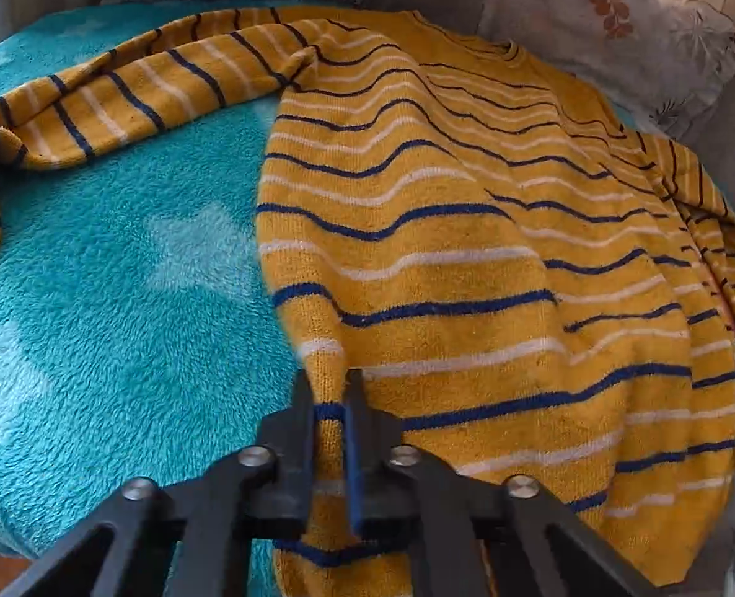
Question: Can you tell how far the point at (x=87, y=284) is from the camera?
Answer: 12.2 cm

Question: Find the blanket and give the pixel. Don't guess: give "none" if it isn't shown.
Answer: (x=96, y=299)

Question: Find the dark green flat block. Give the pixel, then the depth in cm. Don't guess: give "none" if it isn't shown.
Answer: none

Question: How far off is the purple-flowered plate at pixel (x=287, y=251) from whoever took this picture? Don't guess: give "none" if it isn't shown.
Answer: none

